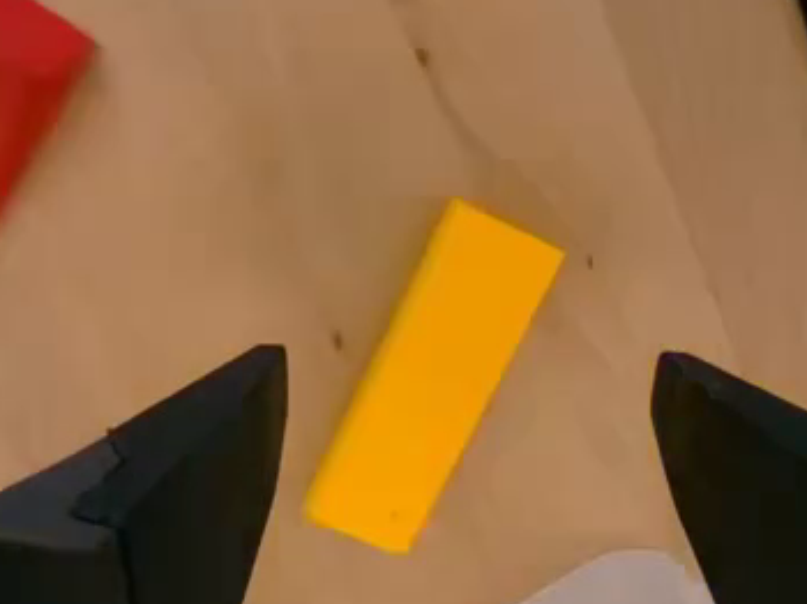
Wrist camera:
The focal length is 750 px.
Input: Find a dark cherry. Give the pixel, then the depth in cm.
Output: I can't see the dark cherry here.
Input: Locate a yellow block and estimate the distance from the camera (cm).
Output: column 436, row 374, 19.4 centimeters
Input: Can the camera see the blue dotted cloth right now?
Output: Nope
